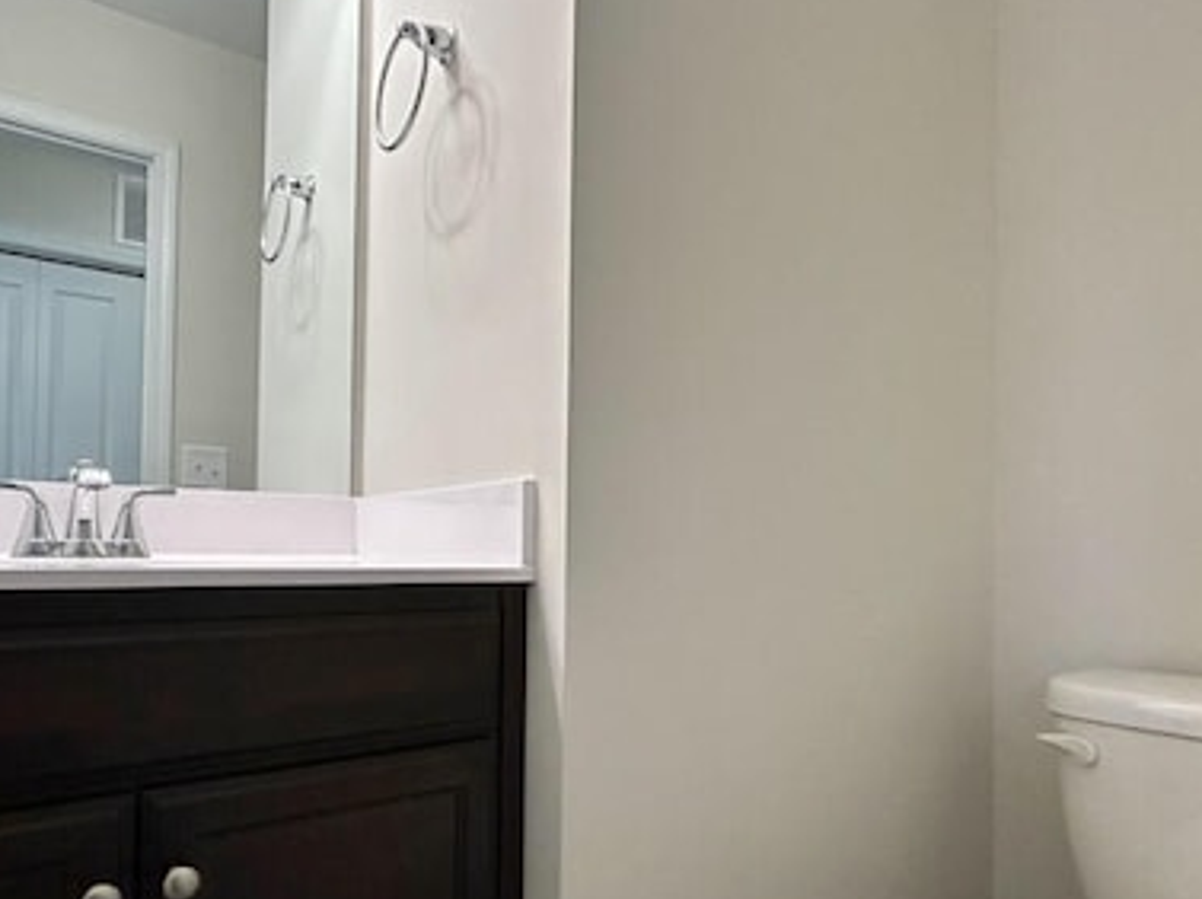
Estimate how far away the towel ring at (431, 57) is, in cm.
121.1
